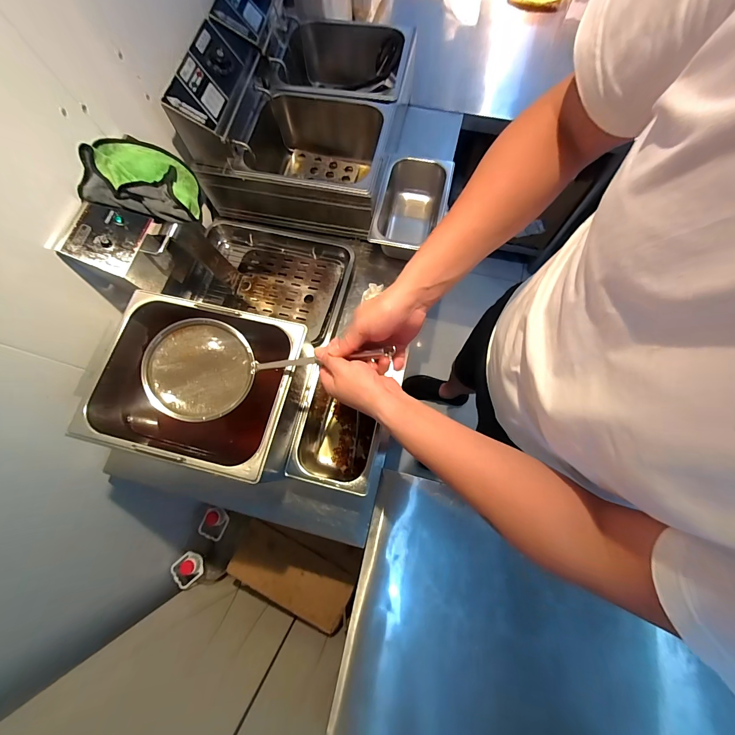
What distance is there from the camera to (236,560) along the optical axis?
103.1 cm

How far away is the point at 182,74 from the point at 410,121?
601 mm

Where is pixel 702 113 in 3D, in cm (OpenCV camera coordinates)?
(18.4, -14.0, 17.9)

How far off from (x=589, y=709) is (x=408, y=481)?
54.4 cm

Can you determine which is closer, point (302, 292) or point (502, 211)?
point (502, 211)

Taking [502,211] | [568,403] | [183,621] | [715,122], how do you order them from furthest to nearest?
[183,621], [502,211], [568,403], [715,122]

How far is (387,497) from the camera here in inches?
26.93

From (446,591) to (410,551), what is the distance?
0.099m

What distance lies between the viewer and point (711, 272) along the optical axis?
0.184 meters

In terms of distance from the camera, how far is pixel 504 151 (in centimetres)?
36.8

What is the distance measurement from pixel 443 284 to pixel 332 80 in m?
0.903

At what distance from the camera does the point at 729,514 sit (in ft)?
0.583

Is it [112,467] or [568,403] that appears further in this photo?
[112,467]

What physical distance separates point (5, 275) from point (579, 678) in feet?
4.236

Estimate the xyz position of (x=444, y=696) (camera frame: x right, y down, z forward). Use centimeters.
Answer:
(14.3, 60.8, 60.2)

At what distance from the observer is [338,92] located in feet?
2.537

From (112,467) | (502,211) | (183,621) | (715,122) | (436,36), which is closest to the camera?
(715,122)

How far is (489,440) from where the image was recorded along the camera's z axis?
0.380 meters

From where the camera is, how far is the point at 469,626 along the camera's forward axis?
2.064 feet

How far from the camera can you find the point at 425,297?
41.2cm

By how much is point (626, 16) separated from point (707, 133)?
15.7cm

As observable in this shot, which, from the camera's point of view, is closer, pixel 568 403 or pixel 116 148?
pixel 568 403

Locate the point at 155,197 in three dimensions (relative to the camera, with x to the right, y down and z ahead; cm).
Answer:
(-38.2, -30.6, 58.6)
